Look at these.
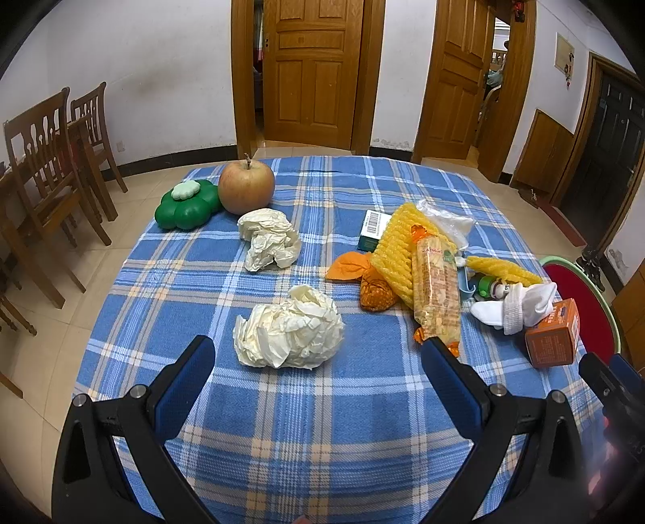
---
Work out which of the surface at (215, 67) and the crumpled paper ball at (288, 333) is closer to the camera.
the crumpled paper ball at (288, 333)
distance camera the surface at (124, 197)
1392 mm
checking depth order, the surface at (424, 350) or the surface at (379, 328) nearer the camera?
the surface at (424, 350)
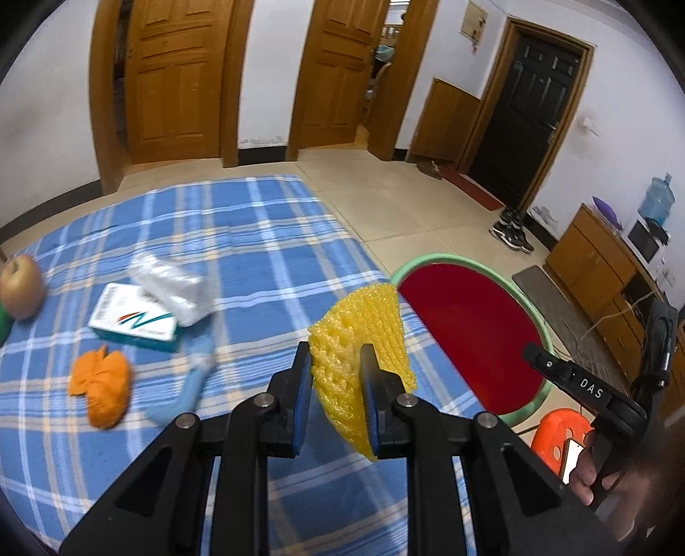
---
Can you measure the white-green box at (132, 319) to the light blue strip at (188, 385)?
73 mm
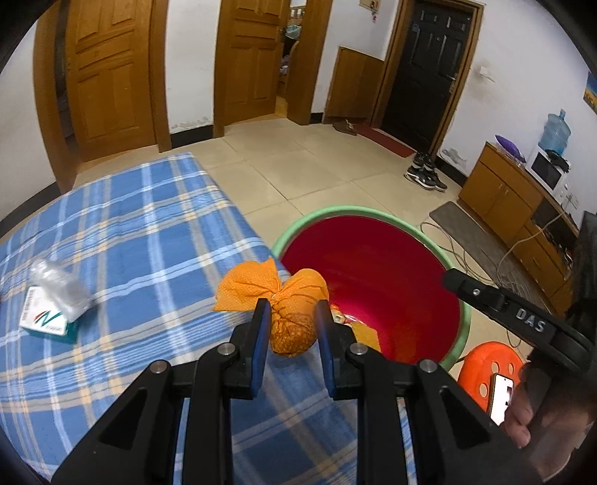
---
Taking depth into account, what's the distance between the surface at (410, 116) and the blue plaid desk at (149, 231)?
2779 mm
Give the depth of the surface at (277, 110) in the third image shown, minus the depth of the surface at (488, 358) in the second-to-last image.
1897 mm
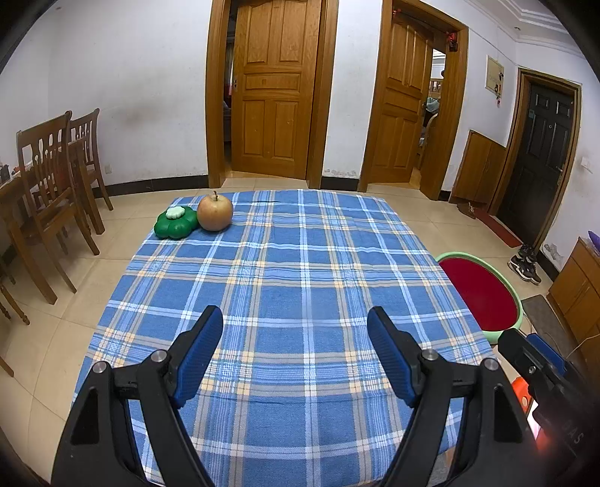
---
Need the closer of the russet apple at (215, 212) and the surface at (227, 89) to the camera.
the russet apple at (215, 212)
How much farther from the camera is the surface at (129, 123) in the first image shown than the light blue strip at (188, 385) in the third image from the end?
1159 mm
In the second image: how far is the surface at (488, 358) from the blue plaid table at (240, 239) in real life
417 mm
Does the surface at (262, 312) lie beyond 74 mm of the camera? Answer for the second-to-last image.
yes
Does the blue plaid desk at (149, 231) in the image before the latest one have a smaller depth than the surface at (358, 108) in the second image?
yes
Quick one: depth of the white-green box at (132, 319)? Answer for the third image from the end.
158 mm
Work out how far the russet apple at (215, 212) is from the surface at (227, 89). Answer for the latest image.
2251 mm
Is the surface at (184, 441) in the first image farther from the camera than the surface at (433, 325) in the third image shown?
no
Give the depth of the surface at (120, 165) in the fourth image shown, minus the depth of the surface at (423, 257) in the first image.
1438 mm
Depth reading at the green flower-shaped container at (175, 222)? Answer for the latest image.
377 mm
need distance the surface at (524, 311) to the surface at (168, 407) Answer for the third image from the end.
425 mm
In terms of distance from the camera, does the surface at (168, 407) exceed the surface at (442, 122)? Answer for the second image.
no
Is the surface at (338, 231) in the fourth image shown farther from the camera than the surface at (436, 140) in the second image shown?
no
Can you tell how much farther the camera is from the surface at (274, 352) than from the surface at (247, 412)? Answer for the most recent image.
58 mm
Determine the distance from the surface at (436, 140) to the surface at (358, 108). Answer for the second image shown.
802 mm
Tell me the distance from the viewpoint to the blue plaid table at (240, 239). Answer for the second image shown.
270 mm
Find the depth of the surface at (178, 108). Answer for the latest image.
1432 mm
